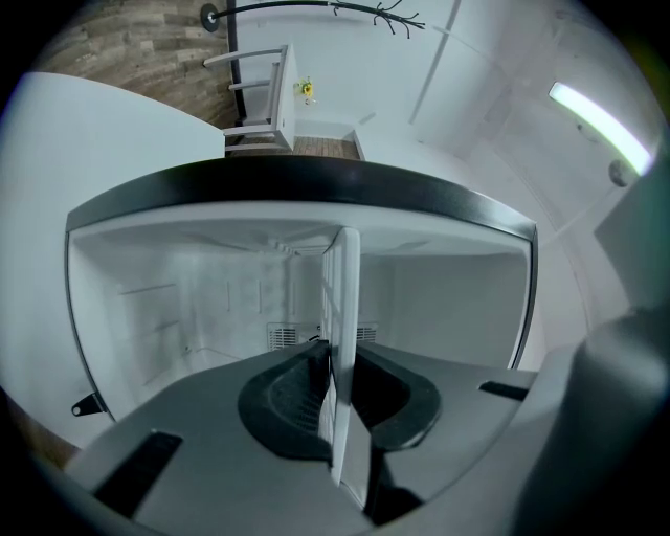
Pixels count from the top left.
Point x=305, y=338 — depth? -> That's 26.8 cm.
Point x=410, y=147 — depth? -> That's 153.6 cm.
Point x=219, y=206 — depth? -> That's 6.5 cm.
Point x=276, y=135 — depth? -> That's 96.8 cm.
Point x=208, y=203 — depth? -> That's 6.5 cm.
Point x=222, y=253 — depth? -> That's 24.4 cm.
